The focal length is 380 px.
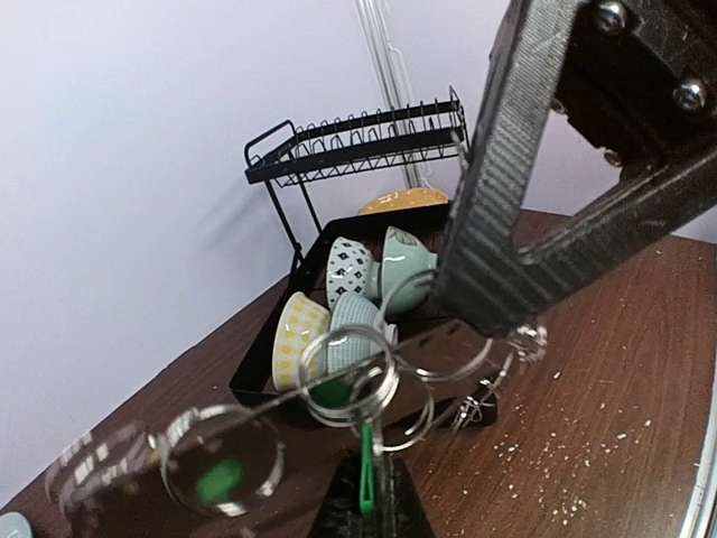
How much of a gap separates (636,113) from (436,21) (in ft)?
2.465

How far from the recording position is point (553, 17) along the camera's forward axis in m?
0.049

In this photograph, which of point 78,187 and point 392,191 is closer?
point 78,187

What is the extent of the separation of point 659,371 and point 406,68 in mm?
755

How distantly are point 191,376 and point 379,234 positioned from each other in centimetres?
40.8

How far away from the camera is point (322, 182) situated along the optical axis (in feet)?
2.425

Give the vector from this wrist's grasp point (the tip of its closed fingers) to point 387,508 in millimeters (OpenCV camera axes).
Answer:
(3, -6, -27)

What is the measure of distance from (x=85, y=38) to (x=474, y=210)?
639 millimetres

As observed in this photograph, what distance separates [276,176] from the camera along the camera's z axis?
0.424 m

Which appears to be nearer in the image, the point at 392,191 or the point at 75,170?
the point at 75,170

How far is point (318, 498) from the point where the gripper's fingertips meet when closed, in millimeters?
290

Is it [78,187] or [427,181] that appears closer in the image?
[78,187]

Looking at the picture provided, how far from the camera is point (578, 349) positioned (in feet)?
1.280

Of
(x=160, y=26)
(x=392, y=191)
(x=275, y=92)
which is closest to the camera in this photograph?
(x=160, y=26)

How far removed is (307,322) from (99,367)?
394 millimetres

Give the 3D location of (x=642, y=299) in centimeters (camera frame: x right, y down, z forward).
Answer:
(36.6, 2.6, 41.5)

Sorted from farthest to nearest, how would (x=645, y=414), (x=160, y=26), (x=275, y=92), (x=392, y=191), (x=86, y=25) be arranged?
(x=392, y=191)
(x=275, y=92)
(x=160, y=26)
(x=86, y=25)
(x=645, y=414)

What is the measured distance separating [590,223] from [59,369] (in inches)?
26.13

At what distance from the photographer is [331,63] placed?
687 millimetres

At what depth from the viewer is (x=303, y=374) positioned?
382 millimetres

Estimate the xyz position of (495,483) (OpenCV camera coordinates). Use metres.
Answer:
(0.115, 0.185, 0.296)

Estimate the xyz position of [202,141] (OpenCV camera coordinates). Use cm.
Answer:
(-27.5, -22.7, 55.1)

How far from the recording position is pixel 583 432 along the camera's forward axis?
30.6 cm

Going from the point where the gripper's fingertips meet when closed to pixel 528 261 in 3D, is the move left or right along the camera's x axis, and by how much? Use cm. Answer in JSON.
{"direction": "right", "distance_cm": 2.7}

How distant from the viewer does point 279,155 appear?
0.514 meters

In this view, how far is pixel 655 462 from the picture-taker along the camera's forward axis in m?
0.250

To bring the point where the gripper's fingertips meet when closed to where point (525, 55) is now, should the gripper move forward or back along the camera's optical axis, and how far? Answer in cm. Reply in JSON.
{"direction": "back", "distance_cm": 4.0}
